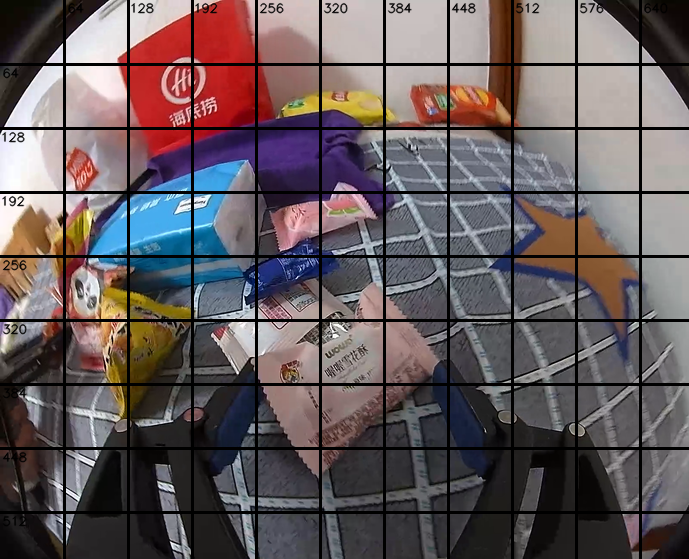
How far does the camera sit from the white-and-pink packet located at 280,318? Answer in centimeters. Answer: approximately 13.1 cm
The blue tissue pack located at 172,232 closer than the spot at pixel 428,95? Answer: yes
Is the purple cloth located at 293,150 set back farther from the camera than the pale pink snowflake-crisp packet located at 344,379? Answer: yes
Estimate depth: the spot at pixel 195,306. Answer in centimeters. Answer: approximately 16.6 cm
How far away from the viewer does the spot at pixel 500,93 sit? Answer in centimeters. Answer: approximately 37.3 cm
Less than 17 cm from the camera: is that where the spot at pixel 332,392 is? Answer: yes
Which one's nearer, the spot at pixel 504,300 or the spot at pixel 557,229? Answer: the spot at pixel 504,300
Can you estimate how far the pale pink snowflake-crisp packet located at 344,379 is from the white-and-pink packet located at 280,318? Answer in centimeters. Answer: approximately 4.9 cm
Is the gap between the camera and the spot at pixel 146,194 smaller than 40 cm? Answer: yes
